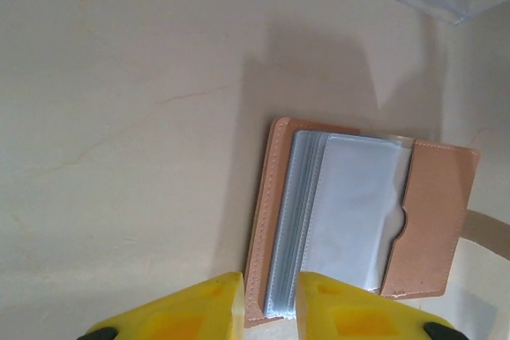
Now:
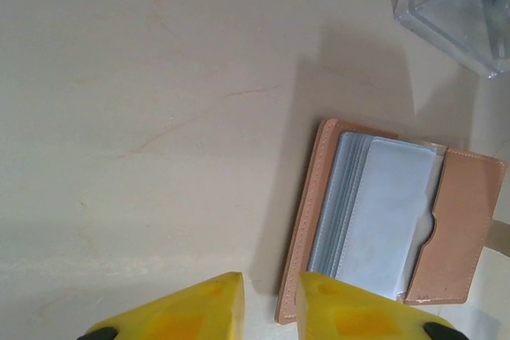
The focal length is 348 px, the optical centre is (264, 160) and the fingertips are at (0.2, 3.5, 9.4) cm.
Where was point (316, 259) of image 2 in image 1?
[277, 260]
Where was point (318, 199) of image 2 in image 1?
[275, 200]
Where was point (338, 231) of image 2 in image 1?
[298, 232]
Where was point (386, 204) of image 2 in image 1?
[349, 201]
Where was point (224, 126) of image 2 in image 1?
[167, 131]
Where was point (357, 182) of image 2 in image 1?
[315, 181]
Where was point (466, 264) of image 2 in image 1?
[442, 256]
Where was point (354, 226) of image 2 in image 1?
[315, 225]
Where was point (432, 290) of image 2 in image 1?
[408, 284]
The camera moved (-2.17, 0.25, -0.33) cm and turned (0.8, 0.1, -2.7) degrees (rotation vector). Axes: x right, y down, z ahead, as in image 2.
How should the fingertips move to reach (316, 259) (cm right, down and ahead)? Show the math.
In image 1: (277, 260)
Lens distortion: small
Without the rotation = (277, 260) rotated by (-0.8, -0.1, 2.7) degrees = (272, 266)
Parallax in x = 272 - 316 = -44 px
Pixels from centre = 272 - 264 = 8 px
Depth = (focal length · move right - pixels from centre · move ahead) / parallax = (348 · (-2.17) - 8 · (-0.33)) / (-44) = (-755.16 - (-2.64)) / (-44) = -752.52 / (-44) = 17.1 cm
Right of the camera = (x - centre x) · depth / focal length = (316 - 264) · 17.1 / 348 = 2.6 cm
Down from the camera = (y - centre y) · depth / focal length = (259 - 160) · 17.1 / 348 = 4.9 cm
From the fingertips = (right, down, depth) - fingertips = (2.6, 4.9, 17.1) - (0.2, 3.5, 9.4) = (2.4, 1.4, 7.7) cm
Between the fingers? no
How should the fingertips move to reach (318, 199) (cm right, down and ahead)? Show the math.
In image 1: (275, 200)
Lens distortion: small
Without the rotation = (275, 200) rotated by (-0.8, -0.1, 2.7) degrees = (272, 205)
Parallax in x = 272 - 318 = -46 px
Pixels from centre = 272 - 264 = 8 px
Depth = (focal length · move right - pixels from centre · move ahead) / parallax = (348 · (-2.17) - 8 · (-0.33)) / (-46) = (-755.16 - (-2.64)) / (-46) = -752.52 / (-46) = 16.4 cm
Right of the camera = (x - centre x) · depth / focal length = (318 - 264) · 16.4 / 348 = 2.5 cm
Down from the camera = (y - centre y) · depth / focal length = (199 - 160) · 16.4 / 348 = 1.8 cm
From the fingertips = (right, down, depth) - fingertips = (2.5, 1.8, 16.4) - (0.2, 3.5, 9.4) = (2.3, -1.7, 7.0) cm
Between the fingers? no
